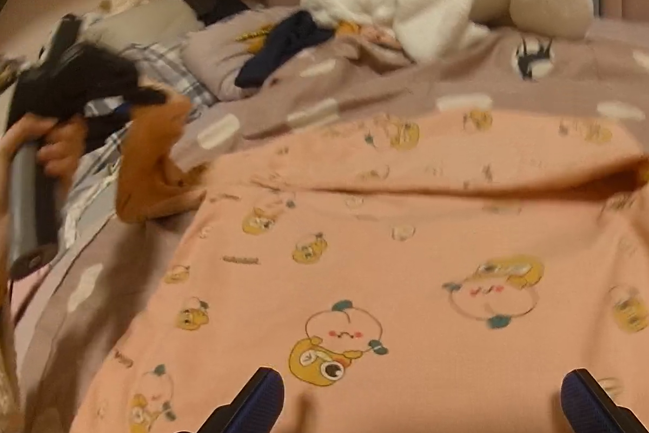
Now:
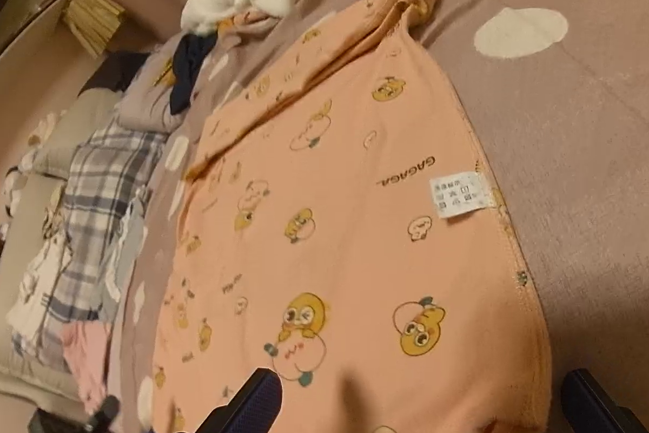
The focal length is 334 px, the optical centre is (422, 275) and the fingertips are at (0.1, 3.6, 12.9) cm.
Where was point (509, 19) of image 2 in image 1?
out of view
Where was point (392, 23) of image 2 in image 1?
[621, 187]
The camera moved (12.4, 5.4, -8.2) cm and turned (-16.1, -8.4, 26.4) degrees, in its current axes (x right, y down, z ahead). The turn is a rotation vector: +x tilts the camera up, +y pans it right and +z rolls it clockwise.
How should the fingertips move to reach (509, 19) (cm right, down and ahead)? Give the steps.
Match in image 1: out of view, so can't triangulate
Depth ≈ 17.0 cm
Right of the camera ≈ 5.8 cm
Down from the camera ≈ -17.2 cm
From the fingertips = (right, down, depth) - fingertips = (5.8, -17.2, 17.0) - (0.1, 3.6, 12.9) = (5.7, -20.8, 4.1) cm
Between the fingers? no
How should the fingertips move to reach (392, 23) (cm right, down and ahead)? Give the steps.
Match in image 1: (621, 187)
Lens distortion: too large to triangulate
Depth ≈ 20.7 cm
Right of the camera ≈ -2.4 cm
Down from the camera ≈ -19.8 cm
From the fingertips = (right, down, depth) - fingertips = (-2.4, -19.8, 20.7) - (0.1, 3.6, 12.9) = (-2.5, -23.4, 7.8) cm
Between the fingers? no
